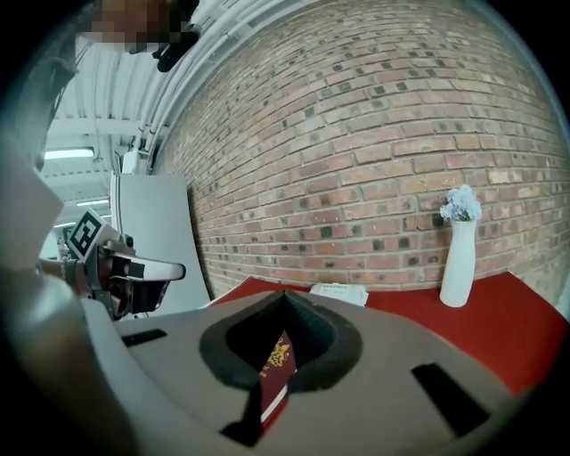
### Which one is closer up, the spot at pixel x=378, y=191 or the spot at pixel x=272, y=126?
the spot at pixel x=378, y=191

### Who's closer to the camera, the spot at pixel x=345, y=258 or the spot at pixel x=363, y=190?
the spot at pixel x=363, y=190

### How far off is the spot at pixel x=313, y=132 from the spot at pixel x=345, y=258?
roughly 47.9cm

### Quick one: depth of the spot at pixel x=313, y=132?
roughly 43.7cm

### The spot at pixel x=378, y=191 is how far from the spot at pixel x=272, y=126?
roughly 51.1cm

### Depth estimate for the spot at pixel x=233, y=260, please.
roughly 78.9cm

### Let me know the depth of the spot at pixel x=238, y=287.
roughly 61.1cm

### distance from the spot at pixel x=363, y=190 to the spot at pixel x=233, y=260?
roughly 77.2cm

